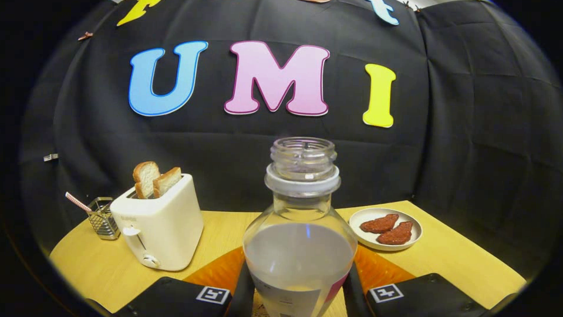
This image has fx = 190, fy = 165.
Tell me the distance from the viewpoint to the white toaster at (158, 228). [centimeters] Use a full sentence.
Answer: The estimated depth of the white toaster at (158, 228) from the camera is 23.8 cm.
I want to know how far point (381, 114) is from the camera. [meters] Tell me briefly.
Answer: Point (381, 114) has a depth from the camera of 0.702 m.
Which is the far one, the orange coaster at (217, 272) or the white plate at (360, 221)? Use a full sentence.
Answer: Of the orange coaster at (217, 272) and the white plate at (360, 221), the more distant from the viewpoint is the white plate.
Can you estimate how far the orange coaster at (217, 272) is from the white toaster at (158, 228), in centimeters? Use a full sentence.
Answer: Measured in 3D, the distance from the white toaster at (158, 228) to the orange coaster at (217, 272) is 22.1 cm.
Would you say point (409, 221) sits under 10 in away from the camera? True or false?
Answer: false
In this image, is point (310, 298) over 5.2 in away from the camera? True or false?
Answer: false
